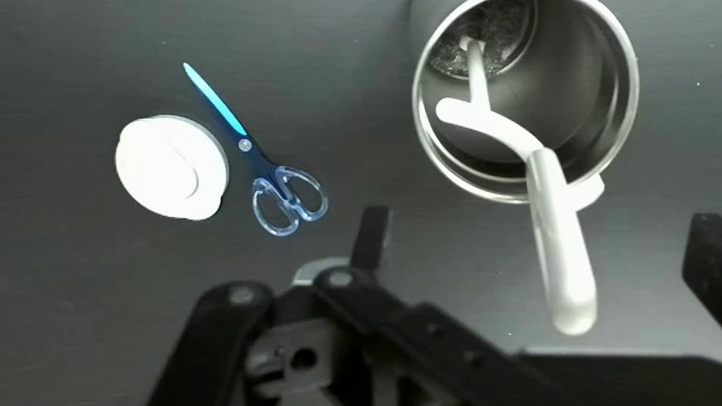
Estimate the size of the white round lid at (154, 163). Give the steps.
Physical size ~ 8.8 cm
Edge pixels: (115, 159), (228, 173)
Apparent size = sqrt((228 - 115)**2 + (173 - 159)**2) = 114 px
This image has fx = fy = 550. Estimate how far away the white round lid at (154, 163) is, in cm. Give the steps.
Depth = focal length * physical size / apparent size = 550 * 8.8 / 114 = 42.5 cm
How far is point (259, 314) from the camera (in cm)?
10.2
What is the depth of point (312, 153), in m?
0.455
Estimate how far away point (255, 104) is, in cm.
43.8
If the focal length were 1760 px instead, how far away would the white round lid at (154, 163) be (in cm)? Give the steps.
Depth = focal length * physical size / apparent size = 1760 * 8.8 / 114 = 135.9 cm
